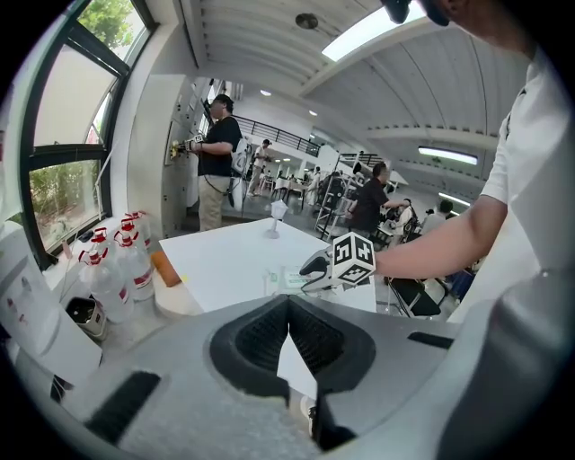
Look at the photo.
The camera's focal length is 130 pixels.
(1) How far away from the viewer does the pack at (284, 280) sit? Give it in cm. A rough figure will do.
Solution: about 36 cm
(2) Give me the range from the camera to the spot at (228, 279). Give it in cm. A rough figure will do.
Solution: about 35 cm
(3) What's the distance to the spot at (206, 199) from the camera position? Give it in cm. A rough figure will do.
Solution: about 115 cm
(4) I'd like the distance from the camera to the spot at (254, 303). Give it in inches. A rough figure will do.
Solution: about 3 in
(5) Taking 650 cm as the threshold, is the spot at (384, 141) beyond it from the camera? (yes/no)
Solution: no
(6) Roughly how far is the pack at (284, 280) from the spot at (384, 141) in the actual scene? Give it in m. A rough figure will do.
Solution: about 4.21 m
